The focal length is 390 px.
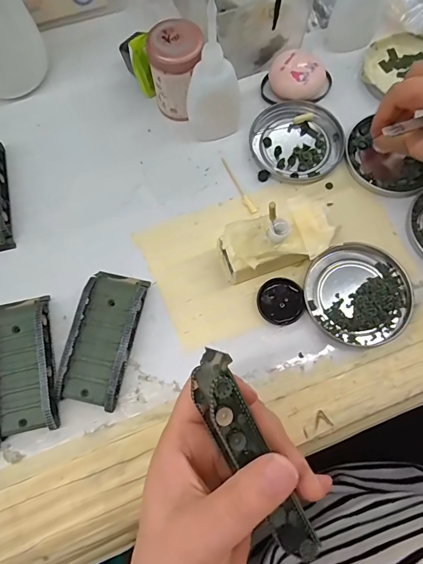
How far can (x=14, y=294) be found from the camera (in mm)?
306

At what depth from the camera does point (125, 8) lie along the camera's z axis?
0.395 metres

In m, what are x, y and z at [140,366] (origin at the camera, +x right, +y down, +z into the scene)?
(-0.053, 0.063, 0.289)

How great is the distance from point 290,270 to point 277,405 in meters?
0.104

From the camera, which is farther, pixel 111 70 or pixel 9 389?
pixel 111 70

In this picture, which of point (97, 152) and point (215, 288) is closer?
point (215, 288)

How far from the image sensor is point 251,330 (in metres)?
0.295

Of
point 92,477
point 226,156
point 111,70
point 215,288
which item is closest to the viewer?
point 92,477

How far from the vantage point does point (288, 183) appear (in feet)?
1.085

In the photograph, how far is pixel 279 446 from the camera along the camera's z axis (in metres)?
0.190

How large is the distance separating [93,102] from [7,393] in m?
0.266

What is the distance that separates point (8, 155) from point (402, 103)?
1.066 ft

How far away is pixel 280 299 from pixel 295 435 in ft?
0.323

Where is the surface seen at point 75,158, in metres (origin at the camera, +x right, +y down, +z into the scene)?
(-0.120, -0.109, 0.344)

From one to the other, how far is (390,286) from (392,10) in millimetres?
270

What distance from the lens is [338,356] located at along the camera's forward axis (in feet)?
0.944

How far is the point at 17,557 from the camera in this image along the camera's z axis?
24.8 centimetres

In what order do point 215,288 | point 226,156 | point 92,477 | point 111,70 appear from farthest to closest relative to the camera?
1. point 111,70
2. point 226,156
3. point 215,288
4. point 92,477

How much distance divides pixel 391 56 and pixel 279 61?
11.5 cm

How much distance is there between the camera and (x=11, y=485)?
265mm

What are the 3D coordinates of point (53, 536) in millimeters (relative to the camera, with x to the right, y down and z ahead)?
(-102, 164, 252)

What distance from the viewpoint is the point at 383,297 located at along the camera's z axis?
0.294 metres
